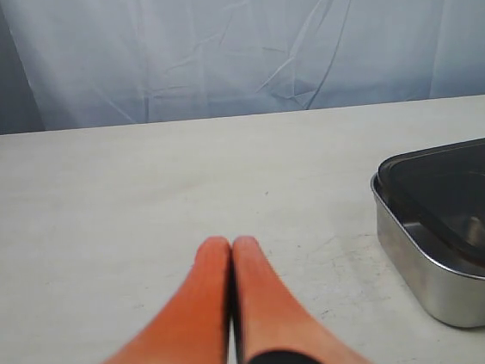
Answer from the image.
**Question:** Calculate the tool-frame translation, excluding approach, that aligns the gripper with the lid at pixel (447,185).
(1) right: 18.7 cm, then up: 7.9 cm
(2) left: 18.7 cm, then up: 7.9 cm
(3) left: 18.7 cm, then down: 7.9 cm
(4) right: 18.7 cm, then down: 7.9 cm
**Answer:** (4)

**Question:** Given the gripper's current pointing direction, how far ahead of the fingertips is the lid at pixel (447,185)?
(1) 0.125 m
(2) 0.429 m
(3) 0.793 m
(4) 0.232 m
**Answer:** (4)

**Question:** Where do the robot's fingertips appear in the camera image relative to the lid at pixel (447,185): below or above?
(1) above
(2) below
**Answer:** (2)

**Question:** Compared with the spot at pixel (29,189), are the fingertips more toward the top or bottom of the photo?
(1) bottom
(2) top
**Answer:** (1)

